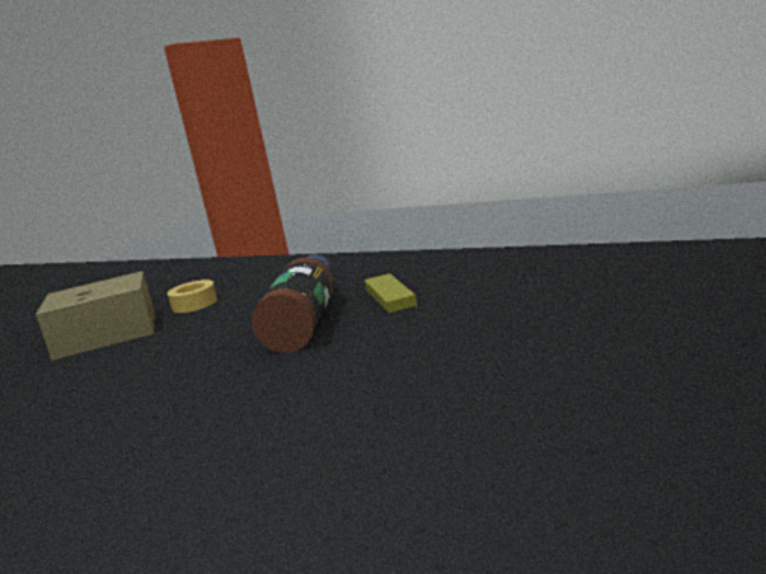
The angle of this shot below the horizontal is 17 deg.
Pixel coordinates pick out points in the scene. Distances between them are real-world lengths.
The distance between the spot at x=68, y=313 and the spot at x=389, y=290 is 30.6 centimetres.
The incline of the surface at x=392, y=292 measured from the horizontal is 1 deg.
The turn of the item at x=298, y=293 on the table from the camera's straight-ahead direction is 8 deg.
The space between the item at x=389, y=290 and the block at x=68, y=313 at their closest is 21.4 centimetres.
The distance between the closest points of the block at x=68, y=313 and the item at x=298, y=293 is 13.6 centimetres.
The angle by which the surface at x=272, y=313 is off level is 90 deg.
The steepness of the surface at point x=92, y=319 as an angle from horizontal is 90 deg.
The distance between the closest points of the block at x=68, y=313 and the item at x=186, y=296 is 1.9 centimetres.
